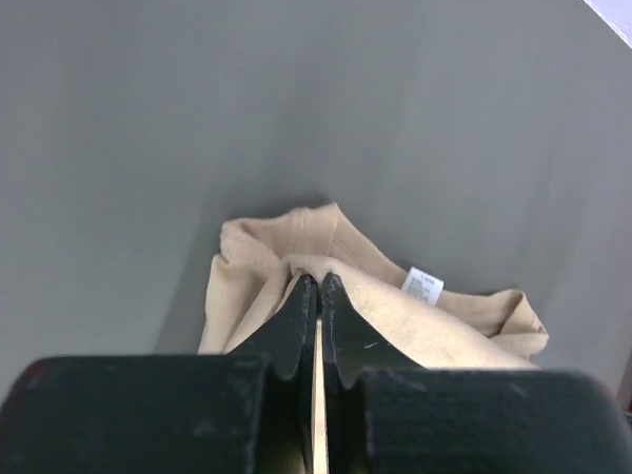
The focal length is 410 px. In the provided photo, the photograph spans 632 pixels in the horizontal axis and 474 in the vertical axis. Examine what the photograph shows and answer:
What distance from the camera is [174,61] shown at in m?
0.162

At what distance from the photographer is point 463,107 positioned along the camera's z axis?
237mm

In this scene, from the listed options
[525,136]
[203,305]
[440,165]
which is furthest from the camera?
[525,136]

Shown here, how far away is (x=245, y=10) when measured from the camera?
0.560 ft

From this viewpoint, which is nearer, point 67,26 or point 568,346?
point 67,26

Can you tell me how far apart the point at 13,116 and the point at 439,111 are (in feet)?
0.648

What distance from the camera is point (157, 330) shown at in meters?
0.178

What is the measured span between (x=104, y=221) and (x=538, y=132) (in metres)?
0.265

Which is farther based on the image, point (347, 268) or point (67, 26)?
point (347, 268)

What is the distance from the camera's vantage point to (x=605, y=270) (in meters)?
0.343

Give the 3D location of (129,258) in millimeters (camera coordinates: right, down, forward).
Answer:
(-76, 9, 168)

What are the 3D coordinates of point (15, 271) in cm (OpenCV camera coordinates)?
(-11.1, 1.3, 15.0)

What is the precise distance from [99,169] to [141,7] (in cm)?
6.3

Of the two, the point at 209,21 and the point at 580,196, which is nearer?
the point at 209,21

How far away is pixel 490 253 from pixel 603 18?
184 millimetres

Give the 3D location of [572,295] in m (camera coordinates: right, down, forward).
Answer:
(0.205, 0.047, 0.326)

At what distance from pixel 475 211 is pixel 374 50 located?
0.118 m

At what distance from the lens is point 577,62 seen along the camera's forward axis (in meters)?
0.278

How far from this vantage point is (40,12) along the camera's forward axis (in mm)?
140

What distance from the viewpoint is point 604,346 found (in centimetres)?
36.5

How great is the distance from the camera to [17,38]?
138 mm

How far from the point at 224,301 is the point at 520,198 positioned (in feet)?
0.682

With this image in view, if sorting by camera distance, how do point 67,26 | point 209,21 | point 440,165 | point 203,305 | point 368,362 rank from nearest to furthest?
point 368,362, point 67,26, point 209,21, point 203,305, point 440,165
